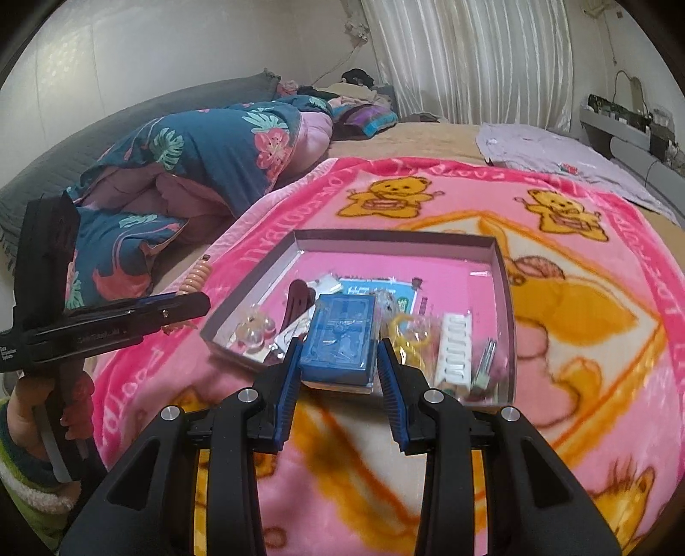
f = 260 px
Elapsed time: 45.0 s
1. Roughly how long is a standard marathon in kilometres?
A standard marathon is about 42.2 kilometres long.
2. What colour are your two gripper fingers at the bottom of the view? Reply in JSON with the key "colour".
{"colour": "black"}
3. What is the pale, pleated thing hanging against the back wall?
a curtain
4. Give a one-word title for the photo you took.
Bedroom
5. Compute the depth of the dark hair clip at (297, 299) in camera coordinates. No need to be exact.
Looks like 29 cm.
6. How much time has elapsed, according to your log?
45.0 s
